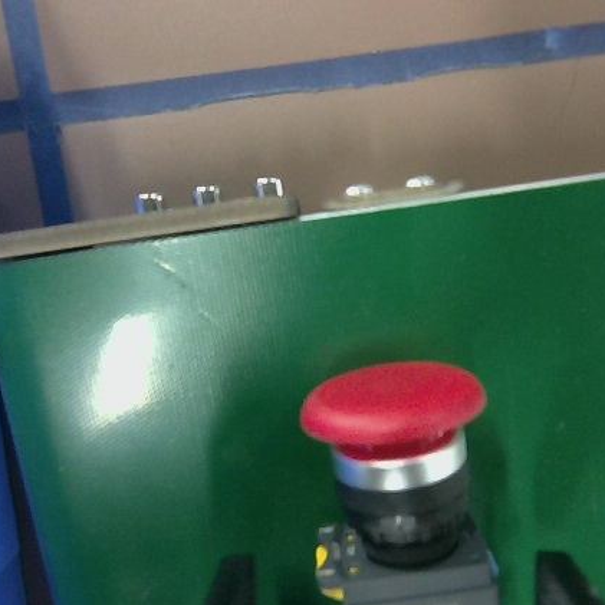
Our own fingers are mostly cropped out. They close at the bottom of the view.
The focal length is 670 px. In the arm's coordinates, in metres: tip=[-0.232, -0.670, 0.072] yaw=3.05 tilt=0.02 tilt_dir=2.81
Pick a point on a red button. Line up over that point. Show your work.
Red button: at (404, 408)
Going straight down, the gripper lands at: (391, 586)
Error right in the image ≈ 0.002 m
Error up in the image ≈ 0.047 m
Image right, in the arm's axes = (cos(yaw), sin(yaw)) = (cos(3.05), sin(3.05)) = (-0.996, 0.091)
Image up, in the arm's axes = (-sin(yaw), cos(yaw)) = (-0.091, -0.996)
Move = error right * image right + error up * image up = 0.002 * (-0.996, 0.091) + 0.047 * (-0.091, -0.996) = (-0.006, -0.047) m
New position = tip + move = (-0.232, -0.670) + (-0.006, -0.047) = (-0.238, -0.717) m
Distance to move = sqrt((-0.006)^2 + (-0.047)^2) = 0.047 m
Lined up before moving (within 0.02 m)? 0.047 >= 0.02, so no
